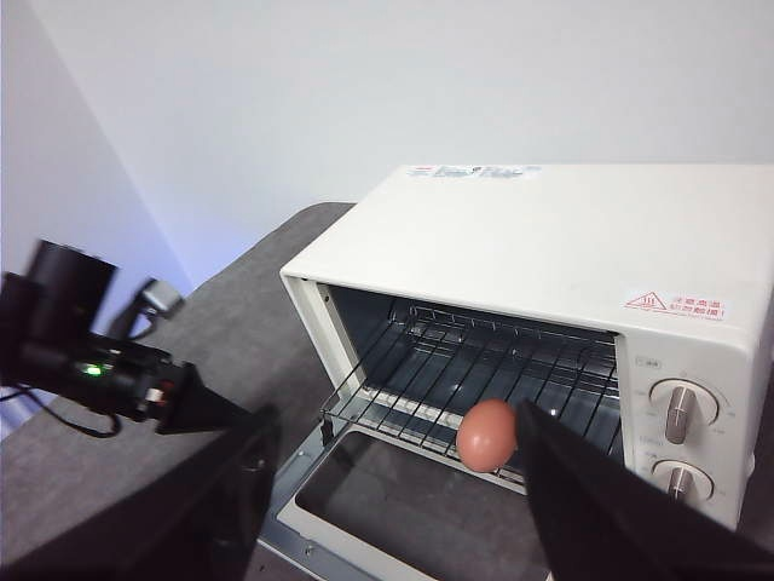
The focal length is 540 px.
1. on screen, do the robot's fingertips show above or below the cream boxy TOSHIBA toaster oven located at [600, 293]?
below
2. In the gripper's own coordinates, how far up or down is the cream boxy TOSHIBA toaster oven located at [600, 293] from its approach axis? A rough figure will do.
2 inches down
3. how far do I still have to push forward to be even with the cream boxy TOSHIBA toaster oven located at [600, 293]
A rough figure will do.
8 inches
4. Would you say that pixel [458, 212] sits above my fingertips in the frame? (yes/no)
yes
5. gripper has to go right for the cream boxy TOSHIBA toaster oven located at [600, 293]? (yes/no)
yes
